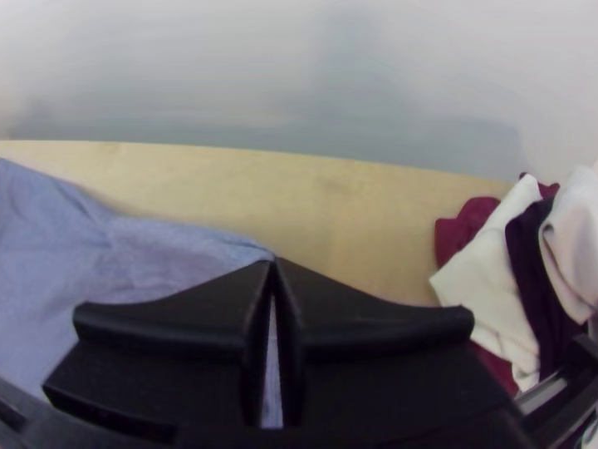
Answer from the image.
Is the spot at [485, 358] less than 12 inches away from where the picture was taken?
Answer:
yes
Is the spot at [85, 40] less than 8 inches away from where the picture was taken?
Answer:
no
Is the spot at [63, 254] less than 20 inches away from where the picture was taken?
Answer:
yes
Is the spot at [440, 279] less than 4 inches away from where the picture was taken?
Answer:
no
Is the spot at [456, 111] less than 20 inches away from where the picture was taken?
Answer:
yes
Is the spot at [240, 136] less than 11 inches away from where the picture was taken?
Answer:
no
